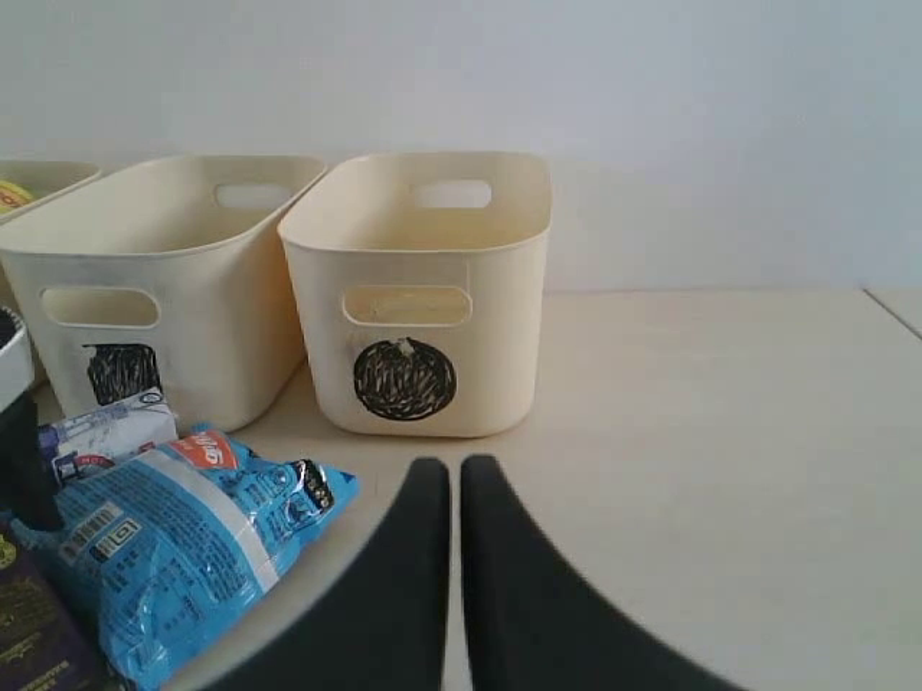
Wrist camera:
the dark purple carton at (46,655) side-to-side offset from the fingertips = 17.0 centimeters to the left.
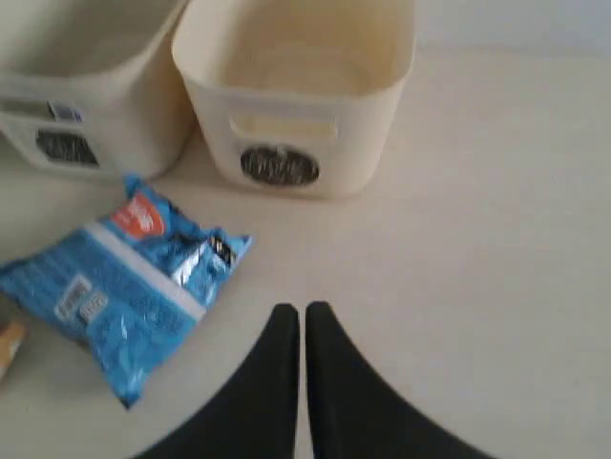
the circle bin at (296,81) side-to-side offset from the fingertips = 0.3 centimeters to the left.
